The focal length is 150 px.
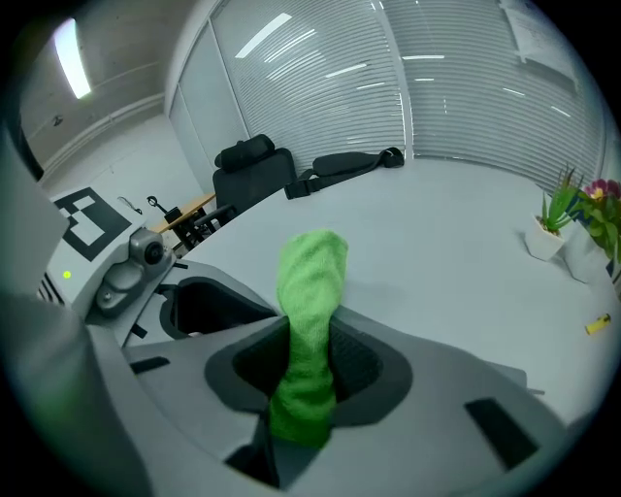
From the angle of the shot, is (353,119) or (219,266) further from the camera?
(353,119)

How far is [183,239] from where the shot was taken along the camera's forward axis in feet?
4.208

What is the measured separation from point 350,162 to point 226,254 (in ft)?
1.681

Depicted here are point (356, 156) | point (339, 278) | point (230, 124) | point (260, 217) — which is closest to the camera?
point (339, 278)

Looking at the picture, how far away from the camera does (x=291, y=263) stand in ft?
0.361

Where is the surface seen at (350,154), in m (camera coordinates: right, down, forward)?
(0.171, -0.377, 0.539)

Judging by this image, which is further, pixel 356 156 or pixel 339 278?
pixel 356 156

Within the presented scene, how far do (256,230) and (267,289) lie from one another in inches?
6.98

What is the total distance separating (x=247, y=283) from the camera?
19.2cm

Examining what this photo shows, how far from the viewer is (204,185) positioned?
223.3 centimetres

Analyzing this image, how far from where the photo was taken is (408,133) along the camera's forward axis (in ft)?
1.508

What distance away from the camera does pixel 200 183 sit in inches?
91.36

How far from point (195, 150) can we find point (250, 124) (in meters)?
1.559

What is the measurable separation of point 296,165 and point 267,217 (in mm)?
746

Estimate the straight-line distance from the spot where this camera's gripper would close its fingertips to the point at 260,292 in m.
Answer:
0.087

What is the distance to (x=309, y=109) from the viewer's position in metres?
0.622

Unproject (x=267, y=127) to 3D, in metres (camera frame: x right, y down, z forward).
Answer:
(-0.294, -0.819, 0.832)

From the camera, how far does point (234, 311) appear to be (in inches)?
4.93

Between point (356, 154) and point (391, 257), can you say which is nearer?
point (391, 257)

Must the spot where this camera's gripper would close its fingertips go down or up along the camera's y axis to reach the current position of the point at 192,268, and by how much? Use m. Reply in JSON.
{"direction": "up", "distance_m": 0.032}

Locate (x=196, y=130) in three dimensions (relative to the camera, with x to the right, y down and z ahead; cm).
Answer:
(-144.2, -146.7, 128.5)

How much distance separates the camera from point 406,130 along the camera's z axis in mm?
460

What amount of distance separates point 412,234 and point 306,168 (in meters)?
0.890

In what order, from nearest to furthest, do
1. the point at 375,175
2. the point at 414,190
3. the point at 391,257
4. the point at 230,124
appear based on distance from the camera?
the point at 391,257
the point at 414,190
the point at 375,175
the point at 230,124

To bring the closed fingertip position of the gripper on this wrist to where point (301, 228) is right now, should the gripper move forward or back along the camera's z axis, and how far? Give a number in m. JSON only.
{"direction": "forward", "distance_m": 0.165}

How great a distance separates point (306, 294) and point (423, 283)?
12.3cm

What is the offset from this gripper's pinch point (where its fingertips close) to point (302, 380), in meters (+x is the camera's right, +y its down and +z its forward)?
(0.002, 0.043, -0.024)
